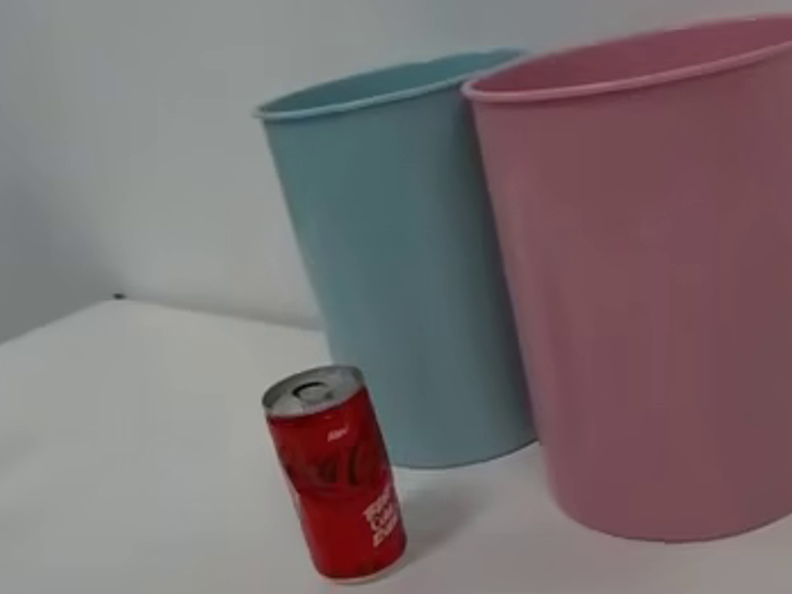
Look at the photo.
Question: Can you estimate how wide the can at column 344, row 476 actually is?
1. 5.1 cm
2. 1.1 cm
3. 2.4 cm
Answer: 1

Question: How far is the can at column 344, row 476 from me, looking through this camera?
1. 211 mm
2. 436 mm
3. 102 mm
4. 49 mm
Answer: 2

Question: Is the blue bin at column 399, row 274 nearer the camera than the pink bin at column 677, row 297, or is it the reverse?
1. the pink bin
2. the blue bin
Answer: 1

